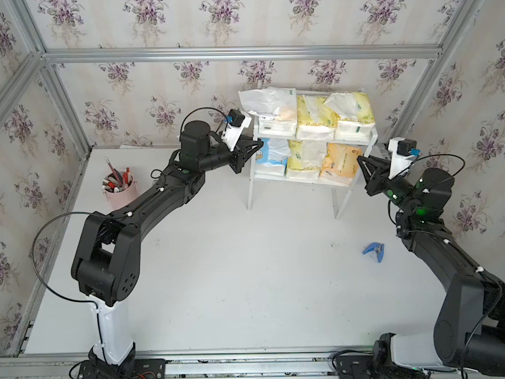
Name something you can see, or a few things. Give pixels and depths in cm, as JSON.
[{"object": "red pencil", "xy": [115, 171], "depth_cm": 99.4}]
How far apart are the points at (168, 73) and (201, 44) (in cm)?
14.6
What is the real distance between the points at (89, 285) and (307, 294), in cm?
59.0
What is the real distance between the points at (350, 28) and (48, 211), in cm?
107.9
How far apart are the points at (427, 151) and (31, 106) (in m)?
1.23
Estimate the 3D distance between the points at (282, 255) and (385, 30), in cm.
72.7
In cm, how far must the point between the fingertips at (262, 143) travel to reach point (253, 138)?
3.4
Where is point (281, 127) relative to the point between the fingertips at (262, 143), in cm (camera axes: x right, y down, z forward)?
3.8, -3.1, -5.7
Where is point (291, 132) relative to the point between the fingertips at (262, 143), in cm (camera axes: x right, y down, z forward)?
6.5, -2.1, -4.7
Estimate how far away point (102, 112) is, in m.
1.14
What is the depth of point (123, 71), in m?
1.02
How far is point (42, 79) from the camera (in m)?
0.99
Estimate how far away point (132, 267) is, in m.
0.52
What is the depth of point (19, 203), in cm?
89.0
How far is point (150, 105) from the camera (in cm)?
112.6
